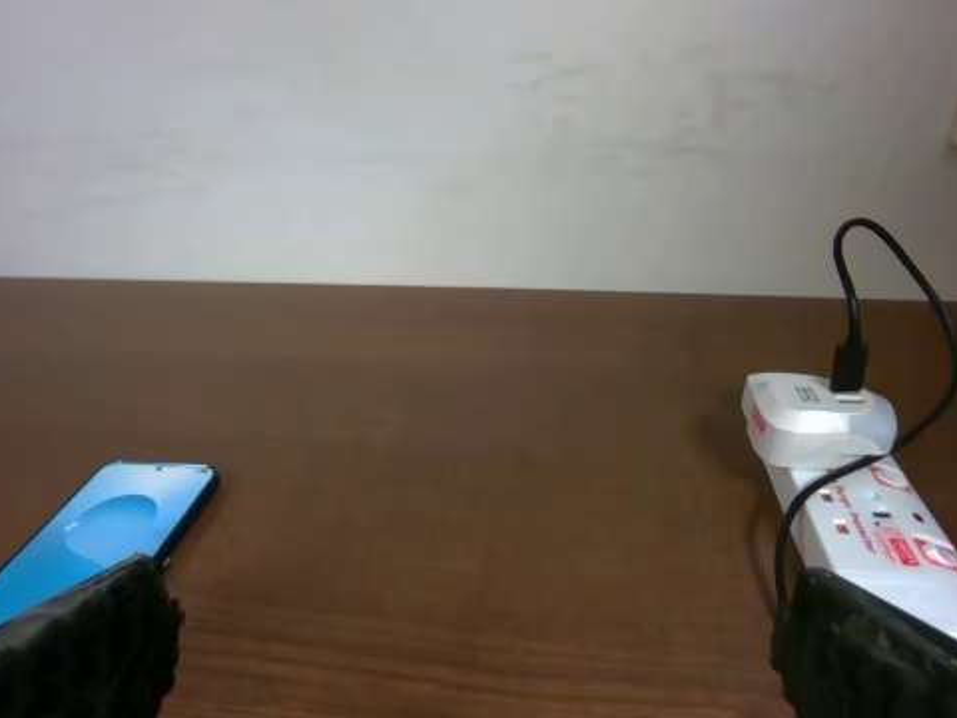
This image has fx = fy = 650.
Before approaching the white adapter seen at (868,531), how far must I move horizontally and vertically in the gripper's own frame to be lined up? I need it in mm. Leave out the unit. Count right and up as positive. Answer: [+183, -132]
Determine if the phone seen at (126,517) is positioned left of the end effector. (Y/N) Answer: Y
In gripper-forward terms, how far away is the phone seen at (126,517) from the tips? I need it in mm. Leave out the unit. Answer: 207
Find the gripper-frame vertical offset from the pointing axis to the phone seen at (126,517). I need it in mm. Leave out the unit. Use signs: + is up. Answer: -152
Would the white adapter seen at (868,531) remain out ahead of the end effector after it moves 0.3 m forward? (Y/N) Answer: N
